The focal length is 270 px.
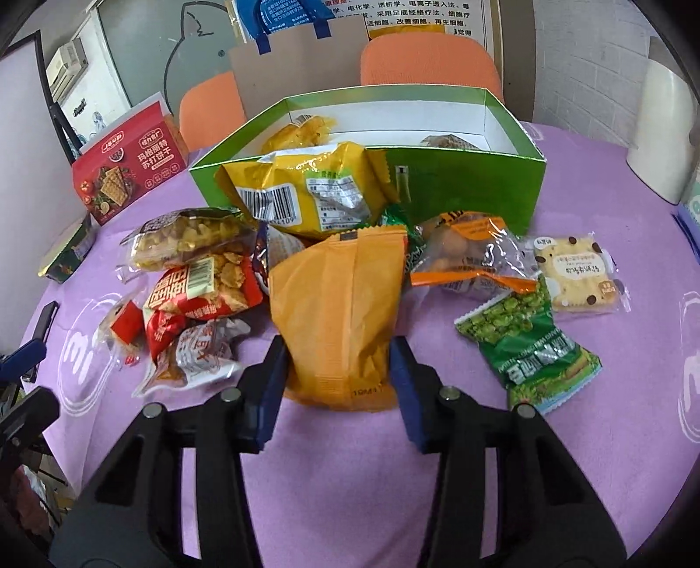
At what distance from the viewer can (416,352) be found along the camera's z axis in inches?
5.30

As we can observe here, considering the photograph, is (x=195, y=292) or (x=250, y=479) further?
(x=195, y=292)

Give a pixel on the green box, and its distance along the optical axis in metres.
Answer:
[460, 184], 0.147 metres

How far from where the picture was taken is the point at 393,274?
113mm

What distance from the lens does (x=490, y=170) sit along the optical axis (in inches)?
5.20

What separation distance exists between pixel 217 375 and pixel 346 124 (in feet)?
1.122

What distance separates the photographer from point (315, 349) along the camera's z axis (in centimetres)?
10.7

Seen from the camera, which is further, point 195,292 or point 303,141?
point 303,141

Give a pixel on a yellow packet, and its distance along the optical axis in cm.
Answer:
[306,188], 14.2 cm

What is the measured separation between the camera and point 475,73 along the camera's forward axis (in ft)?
1.465

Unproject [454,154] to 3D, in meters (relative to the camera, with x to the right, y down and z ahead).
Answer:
(0.067, -0.069, 0.132)

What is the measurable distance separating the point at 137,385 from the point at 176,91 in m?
1.411

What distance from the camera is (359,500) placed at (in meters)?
0.091

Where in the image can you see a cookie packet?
[578,275]

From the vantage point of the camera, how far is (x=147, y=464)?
0.136 ft

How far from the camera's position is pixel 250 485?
0.331 ft

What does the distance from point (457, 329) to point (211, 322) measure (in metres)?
0.139

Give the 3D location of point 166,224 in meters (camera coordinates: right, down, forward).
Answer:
(-0.105, -0.031, 0.139)

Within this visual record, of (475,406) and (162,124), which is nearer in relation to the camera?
(475,406)

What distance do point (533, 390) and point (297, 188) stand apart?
6.33 inches

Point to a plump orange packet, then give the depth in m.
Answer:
[337, 306], 0.109 m

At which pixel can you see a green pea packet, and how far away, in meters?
(530, 350), 0.098 meters
